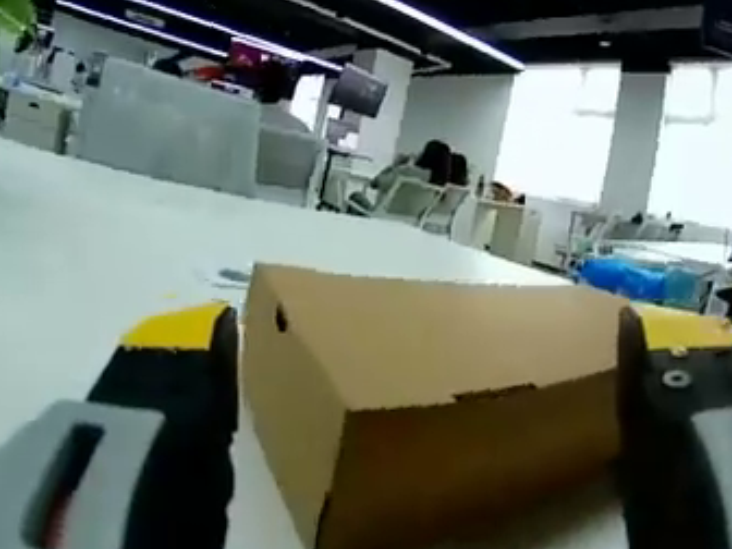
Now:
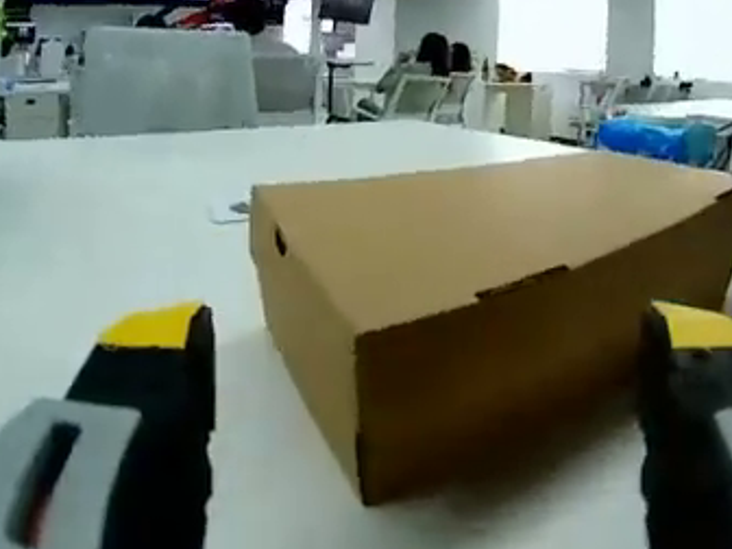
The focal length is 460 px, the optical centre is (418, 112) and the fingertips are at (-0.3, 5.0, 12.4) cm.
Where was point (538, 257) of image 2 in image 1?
[513, 372]
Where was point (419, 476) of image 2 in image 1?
[374, 544]
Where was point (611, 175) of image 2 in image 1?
[588, 308]
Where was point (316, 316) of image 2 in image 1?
[306, 389]
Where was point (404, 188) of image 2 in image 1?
[393, 292]
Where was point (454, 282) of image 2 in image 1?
[437, 382]
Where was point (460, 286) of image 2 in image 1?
[441, 387]
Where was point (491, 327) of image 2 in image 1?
[464, 426]
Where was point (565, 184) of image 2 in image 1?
[543, 311]
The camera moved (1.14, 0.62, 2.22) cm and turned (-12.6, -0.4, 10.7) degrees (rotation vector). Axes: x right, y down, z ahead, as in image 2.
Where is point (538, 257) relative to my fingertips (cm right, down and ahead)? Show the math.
Match in image 1: (513, 372)
Lens distortion: too large to triangulate
Estimated depth ≈ 15.9 cm
Right of the camera ≈ 4.4 cm
Down from the camera ≈ 5.3 cm
From the fingertips = (right, down, depth) - fingertips = (4.4, 5.3, 15.9) - (-0.3, 5.0, 12.4) = (4.7, 0.3, 3.5) cm
Is that point where the fingertips would close? no
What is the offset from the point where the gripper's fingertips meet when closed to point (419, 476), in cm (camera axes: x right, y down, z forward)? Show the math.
Match in image 1: (374, 544)
Lens distortion: too large to triangulate
Estimated depth ≈ 13.4 cm
Right of the camera ≈ 0.0 cm
Down from the camera ≈ 13.8 cm
From the fingertips = (right, down, depth) - fingertips = (0.0, 13.8, 13.4) - (-0.3, 5.0, 12.4) = (0.3, 8.8, 1.0) cm
Is that point where the fingertips would close? no
